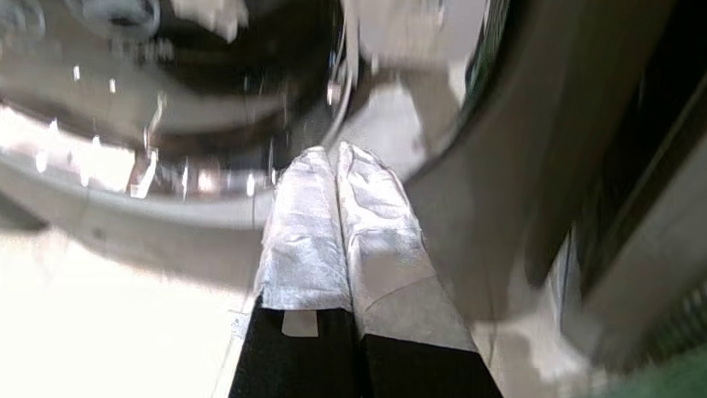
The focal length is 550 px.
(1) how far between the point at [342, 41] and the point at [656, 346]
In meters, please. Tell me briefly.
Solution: 0.453 m or so.
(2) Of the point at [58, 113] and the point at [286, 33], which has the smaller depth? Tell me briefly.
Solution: The point at [286, 33] is nearer.
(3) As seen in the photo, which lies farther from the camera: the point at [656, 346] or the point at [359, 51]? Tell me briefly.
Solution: The farther one is the point at [656, 346].
